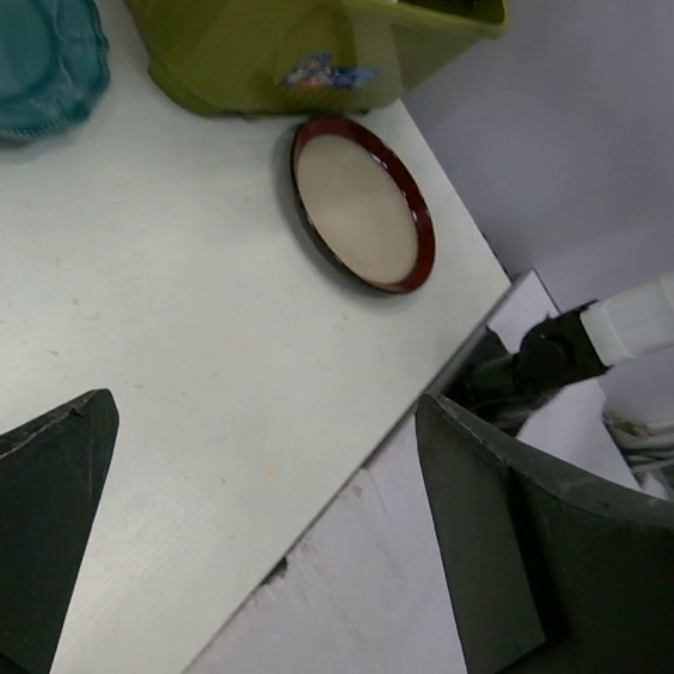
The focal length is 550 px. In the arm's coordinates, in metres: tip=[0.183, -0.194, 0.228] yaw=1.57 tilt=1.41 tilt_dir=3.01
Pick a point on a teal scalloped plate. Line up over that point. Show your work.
Teal scalloped plate: at (14, 69)
Where the gripper would land: (36, 513)
Offset right in the image ≈ -0.078 m
Offset up in the image ≈ 0.282 m
Image right, in the arm's axes = (cos(yaw), sin(yaw)) = (cos(1.57), sin(1.57)) = (0.001, 1.000)
Image up, in the arm's axes = (-sin(yaw), cos(yaw)) = (-1.000, 0.001)
Move = offset right × image right + offset up × image up = -0.078 × (0.001, 1.000) + 0.282 × (-1.000, 0.001) = (-0.282, -0.078) m
New position = tip + move = (0.183, -0.194) + (-0.282, -0.078) = (-0.099, -0.272) m
Distance to move = √((-0.282)² + (-0.078)²) = 0.293 m
Already lined up (within 0.02 m)? 0.293 ≥ 0.02, so no
